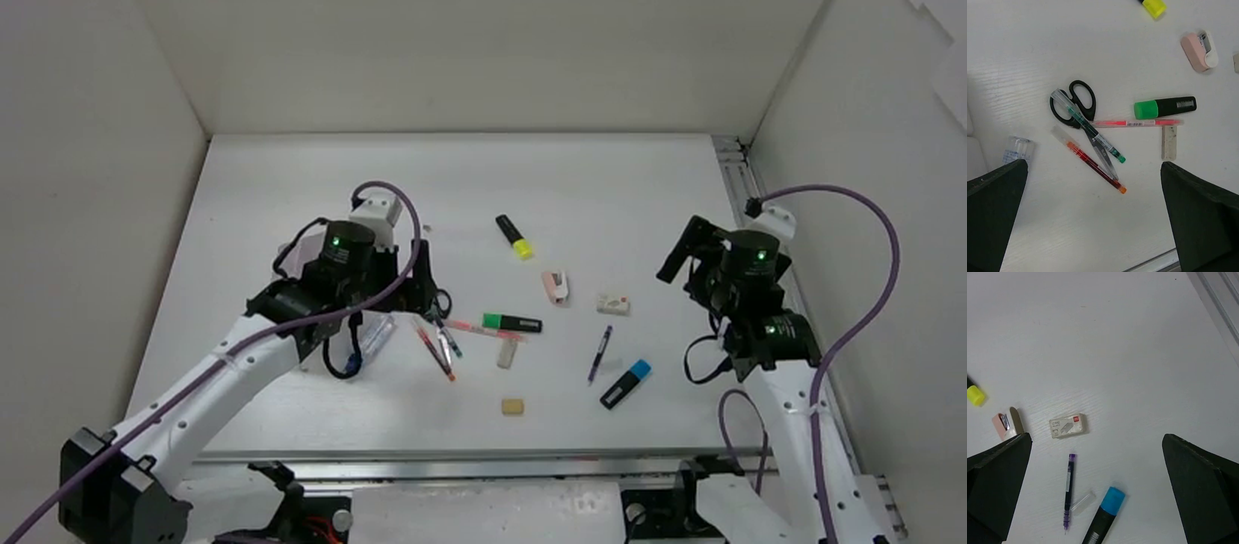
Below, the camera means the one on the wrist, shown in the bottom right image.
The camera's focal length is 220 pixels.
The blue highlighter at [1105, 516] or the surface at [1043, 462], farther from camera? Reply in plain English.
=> Of the blue highlighter at [1105, 516] and the surface at [1043, 462], the one sitting further away is the surface at [1043, 462].
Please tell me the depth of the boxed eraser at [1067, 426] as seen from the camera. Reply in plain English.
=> In this image, the depth of the boxed eraser at [1067, 426] is roughly 35.1 cm.
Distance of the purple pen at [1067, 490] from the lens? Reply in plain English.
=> The distance from the camera to the purple pen at [1067, 490] comes out to 34.4 cm.
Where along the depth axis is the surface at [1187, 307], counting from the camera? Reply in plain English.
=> The surface at [1187, 307] lies at roughly 35.8 cm from the camera.
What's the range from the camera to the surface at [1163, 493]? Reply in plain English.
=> From the lens, the surface at [1163, 493] is about 32.1 cm away.
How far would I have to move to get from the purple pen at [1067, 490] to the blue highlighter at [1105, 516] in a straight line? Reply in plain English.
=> distance from the purple pen at [1067, 490] to the blue highlighter at [1105, 516] is roughly 6.9 cm
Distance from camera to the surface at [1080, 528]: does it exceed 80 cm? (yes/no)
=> No
